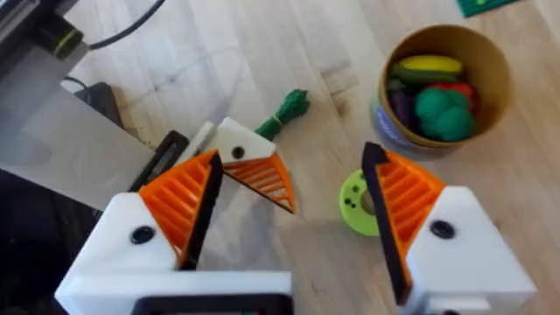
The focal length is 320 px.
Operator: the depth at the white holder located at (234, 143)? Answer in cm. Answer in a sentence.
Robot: The distance between the lens and the white holder located at (234, 143) is 26.7 cm.
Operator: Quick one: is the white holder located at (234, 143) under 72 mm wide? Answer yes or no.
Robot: Yes
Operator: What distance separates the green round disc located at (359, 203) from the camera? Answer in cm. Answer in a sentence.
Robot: The green round disc located at (359, 203) has a depth from the camera of 40.3 cm.
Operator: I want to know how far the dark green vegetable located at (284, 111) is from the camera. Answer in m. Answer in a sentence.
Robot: The distance from the camera to the dark green vegetable located at (284, 111) is 0.426 m.
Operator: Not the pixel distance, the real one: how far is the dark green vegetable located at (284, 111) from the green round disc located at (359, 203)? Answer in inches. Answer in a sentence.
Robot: The direct distance between the dark green vegetable located at (284, 111) and the green round disc located at (359, 203) works out to 6.0 in.
